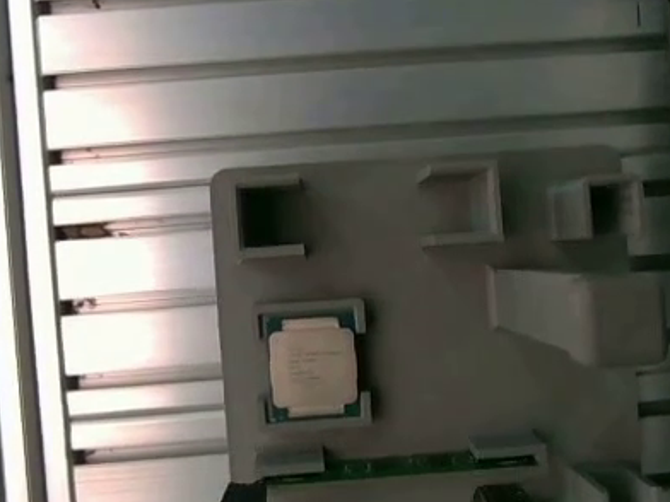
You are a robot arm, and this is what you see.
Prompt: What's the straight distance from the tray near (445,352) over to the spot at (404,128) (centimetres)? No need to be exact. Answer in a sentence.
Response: Between the tray near (445,352) and the spot at (404,128), the distance is 12 centimetres.

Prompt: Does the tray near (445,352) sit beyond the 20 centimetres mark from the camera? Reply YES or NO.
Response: YES

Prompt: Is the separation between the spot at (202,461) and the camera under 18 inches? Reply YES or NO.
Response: YES

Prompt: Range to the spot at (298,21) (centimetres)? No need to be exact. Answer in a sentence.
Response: Relative to the camera, the spot at (298,21) sits at a depth of 36 centimetres.

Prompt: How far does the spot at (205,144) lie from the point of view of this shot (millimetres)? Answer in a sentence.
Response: From where the picture was taken, the spot at (205,144) is about 356 millimetres away.

